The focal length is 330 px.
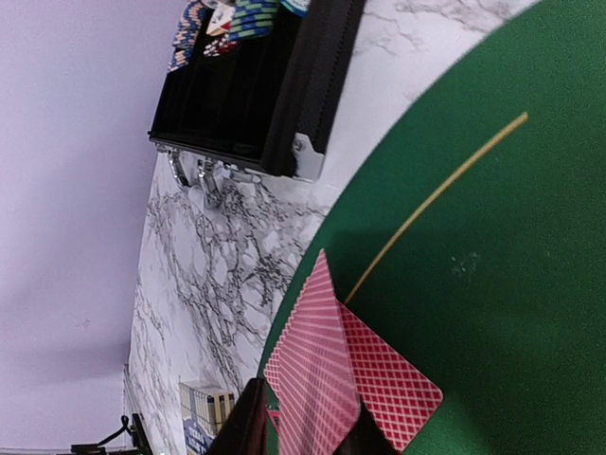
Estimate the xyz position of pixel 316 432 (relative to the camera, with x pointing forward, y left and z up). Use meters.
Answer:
(0.083, -0.006, -0.061)

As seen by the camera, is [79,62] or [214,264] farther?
[79,62]

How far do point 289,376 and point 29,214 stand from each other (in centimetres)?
49.3

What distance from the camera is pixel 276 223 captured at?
0.619ft

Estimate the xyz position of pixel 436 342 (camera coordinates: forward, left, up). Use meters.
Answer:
(0.101, -0.049, -0.041)

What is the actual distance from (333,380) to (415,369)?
3.3 centimetres

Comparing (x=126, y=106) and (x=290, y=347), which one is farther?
(x=126, y=106)

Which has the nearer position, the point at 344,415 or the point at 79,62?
the point at 344,415

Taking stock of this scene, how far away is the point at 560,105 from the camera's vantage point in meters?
0.074

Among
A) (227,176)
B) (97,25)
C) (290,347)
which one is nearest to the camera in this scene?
(290,347)

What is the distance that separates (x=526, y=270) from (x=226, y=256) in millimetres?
195

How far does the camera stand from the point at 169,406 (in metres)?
0.317

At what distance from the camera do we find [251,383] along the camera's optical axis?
9.3 cm

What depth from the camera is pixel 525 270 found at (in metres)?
0.081

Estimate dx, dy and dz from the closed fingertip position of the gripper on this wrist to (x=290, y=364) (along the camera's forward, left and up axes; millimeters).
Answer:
(39, 3, -8)

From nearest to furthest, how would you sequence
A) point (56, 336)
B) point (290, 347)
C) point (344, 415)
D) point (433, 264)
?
point (344, 415) → point (433, 264) → point (290, 347) → point (56, 336)

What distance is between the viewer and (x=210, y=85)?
0.930 feet

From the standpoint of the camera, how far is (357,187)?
14.0 cm

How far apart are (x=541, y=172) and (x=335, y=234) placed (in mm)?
91

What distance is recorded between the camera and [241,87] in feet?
0.707

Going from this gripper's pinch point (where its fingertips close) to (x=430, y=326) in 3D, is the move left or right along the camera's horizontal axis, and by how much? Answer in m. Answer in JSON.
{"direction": "right", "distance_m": 0.046}

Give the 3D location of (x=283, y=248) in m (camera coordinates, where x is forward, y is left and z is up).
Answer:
(0.180, 0.007, -0.013)

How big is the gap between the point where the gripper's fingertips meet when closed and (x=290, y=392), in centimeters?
3.0

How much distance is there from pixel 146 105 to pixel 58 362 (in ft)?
1.653

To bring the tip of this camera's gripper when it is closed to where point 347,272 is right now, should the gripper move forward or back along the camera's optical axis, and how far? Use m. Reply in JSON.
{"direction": "forward", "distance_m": 0.045}

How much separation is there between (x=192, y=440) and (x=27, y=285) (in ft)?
1.389

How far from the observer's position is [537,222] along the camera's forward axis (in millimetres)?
79
